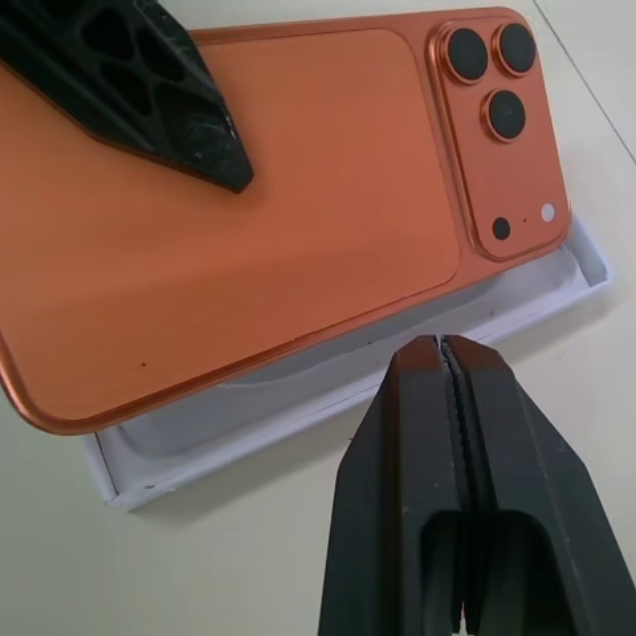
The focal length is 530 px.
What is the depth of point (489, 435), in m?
0.067
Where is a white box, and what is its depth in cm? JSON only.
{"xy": [359, 386], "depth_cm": 17.8}
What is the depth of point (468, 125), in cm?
16.0
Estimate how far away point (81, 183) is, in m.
0.107
